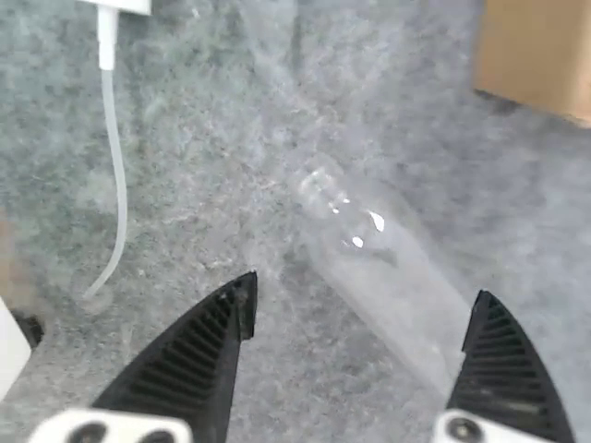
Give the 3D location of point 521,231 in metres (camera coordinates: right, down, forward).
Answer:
(0.098, 0.004, 0.190)

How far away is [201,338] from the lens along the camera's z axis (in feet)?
0.333

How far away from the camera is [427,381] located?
21.4cm

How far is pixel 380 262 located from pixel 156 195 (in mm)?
97

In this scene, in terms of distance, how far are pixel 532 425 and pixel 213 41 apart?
0.138 m

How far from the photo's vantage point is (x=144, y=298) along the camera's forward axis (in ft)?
0.566

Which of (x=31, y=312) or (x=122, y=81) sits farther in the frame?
(x=31, y=312)

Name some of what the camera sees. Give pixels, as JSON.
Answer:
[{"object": "uncapped clear bottle", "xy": [370, 248]}]

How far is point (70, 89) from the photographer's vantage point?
0.459 ft

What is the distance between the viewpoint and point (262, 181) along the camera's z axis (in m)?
0.161

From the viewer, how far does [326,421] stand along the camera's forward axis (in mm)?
214

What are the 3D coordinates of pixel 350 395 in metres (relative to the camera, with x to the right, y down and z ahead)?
(0.023, 0.087, 0.210)

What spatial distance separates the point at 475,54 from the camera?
15.4 cm

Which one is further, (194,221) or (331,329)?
(331,329)

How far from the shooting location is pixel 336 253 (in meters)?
0.178

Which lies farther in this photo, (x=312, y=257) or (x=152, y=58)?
(x=312, y=257)

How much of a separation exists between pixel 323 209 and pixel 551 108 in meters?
0.086

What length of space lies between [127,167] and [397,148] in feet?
0.337
